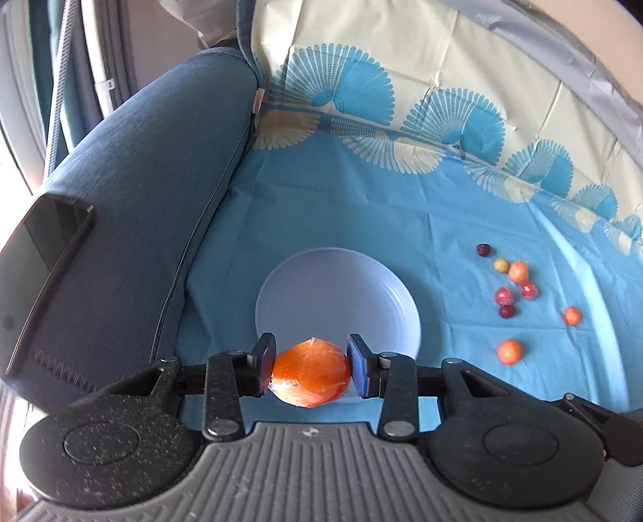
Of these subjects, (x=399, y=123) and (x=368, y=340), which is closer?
(x=368, y=340)

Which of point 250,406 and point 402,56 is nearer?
point 250,406

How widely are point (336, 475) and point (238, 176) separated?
0.508 m

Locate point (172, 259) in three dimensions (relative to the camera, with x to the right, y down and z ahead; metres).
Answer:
(-0.156, -0.009, 0.304)

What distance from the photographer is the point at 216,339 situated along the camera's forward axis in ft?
1.028

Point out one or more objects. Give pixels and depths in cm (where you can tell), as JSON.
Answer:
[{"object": "patterned blue cloth", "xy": [361, 192], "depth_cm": 50.9}, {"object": "lone small orange fruit", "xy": [509, 351], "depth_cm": 34.1}, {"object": "pale lilac plate", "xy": [361, 289], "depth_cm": 38.4}, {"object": "dark phone", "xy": [40, 261]}]

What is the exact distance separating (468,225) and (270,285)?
0.393 m

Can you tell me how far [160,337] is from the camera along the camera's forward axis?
270 millimetres

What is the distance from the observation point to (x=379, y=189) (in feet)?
1.713

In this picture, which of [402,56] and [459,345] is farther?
[402,56]

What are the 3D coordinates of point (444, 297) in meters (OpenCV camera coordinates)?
(0.191, 0.044, 0.410)

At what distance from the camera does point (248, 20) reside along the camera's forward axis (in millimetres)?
444

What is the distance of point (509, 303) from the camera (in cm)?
40.0

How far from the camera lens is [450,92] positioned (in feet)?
1.693

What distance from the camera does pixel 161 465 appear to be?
4.3cm

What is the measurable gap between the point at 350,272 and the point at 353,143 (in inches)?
13.22

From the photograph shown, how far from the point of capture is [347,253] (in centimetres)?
39.6

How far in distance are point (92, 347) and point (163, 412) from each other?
0.184m
